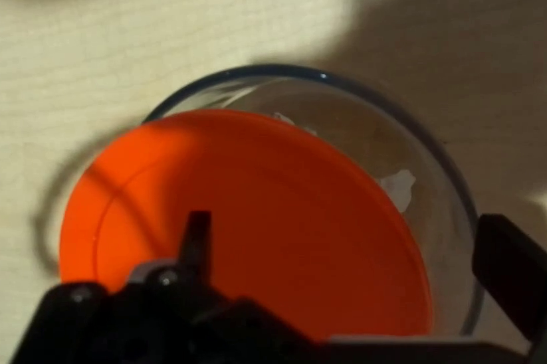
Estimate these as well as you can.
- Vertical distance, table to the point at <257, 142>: 8.3 cm
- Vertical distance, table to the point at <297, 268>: 8.7 cm
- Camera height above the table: 23.5 cm
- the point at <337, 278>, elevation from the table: 8.6 cm
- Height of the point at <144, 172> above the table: 8.5 cm
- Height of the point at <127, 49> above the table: 0.0 cm
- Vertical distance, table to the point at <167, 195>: 8.5 cm
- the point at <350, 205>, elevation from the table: 8.3 cm
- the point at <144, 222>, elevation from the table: 8.6 cm
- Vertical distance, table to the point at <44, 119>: 0.0 cm
